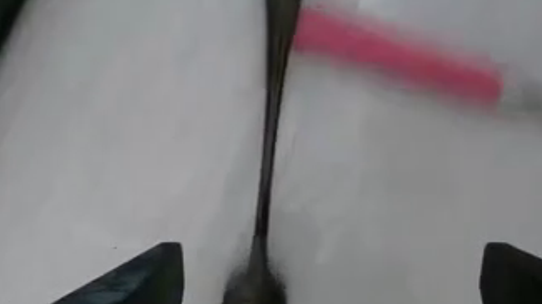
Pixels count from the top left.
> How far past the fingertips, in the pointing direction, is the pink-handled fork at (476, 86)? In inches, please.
4.9 in
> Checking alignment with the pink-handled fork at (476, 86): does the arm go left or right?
right
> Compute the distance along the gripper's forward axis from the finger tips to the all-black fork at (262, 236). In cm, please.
9.5 cm
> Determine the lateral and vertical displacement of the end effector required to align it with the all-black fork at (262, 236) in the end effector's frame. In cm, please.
left 1.8 cm; down 3.7 cm
